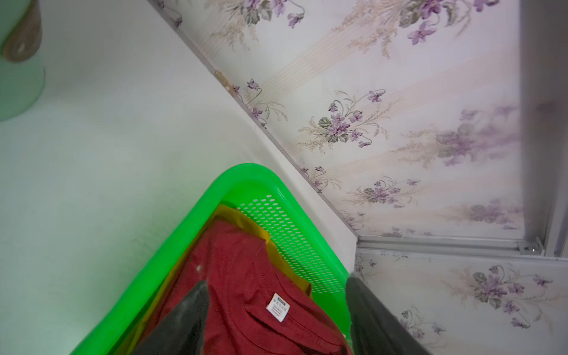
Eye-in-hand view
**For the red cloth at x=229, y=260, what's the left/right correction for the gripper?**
59 mm left

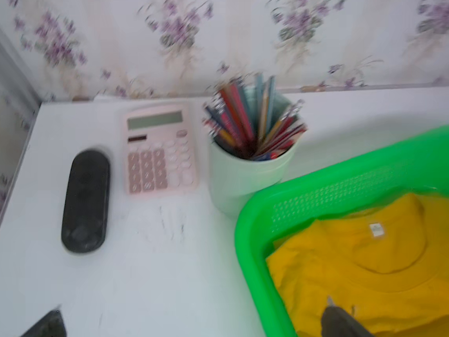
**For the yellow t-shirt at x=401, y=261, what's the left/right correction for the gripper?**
266 mm right

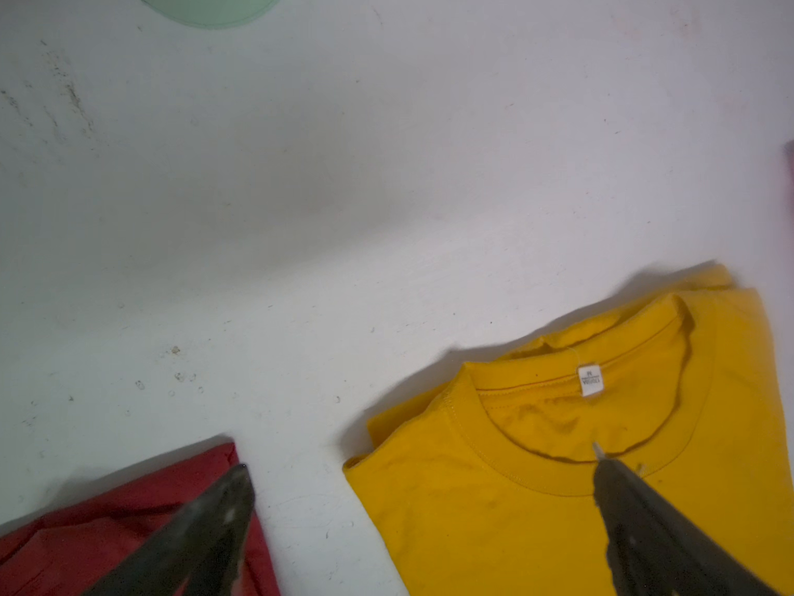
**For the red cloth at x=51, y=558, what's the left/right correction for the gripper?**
196 mm left

